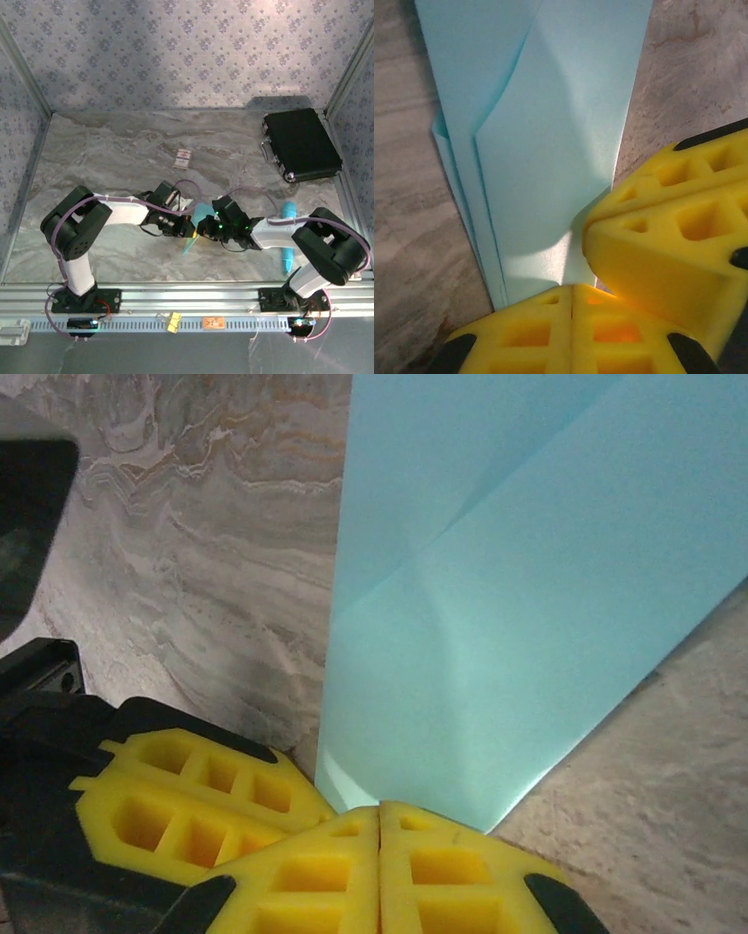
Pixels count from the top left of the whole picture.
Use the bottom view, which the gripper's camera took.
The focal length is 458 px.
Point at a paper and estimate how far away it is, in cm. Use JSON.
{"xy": [491, 665], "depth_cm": 8.0}
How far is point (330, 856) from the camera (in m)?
0.07
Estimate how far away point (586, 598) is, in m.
0.07
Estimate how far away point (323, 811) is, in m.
0.11
